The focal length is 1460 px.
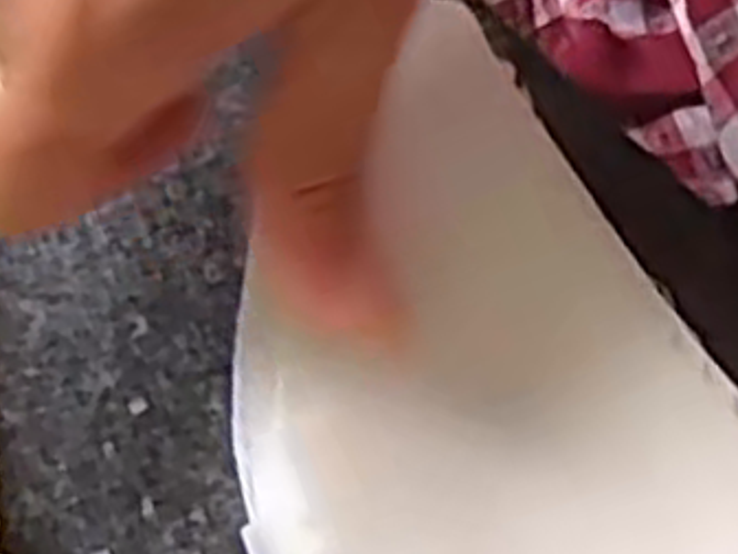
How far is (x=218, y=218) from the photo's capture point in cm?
28.2

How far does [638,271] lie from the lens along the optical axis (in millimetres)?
257

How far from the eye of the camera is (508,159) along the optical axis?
0.866ft

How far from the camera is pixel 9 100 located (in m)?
0.213

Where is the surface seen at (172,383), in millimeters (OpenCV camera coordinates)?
(-36, 20, 270)

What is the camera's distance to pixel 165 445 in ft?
0.874

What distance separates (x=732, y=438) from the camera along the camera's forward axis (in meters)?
0.251

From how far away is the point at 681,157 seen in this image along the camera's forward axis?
0.353m

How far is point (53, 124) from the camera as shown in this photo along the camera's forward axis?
214 millimetres

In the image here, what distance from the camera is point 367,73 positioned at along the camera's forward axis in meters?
0.231
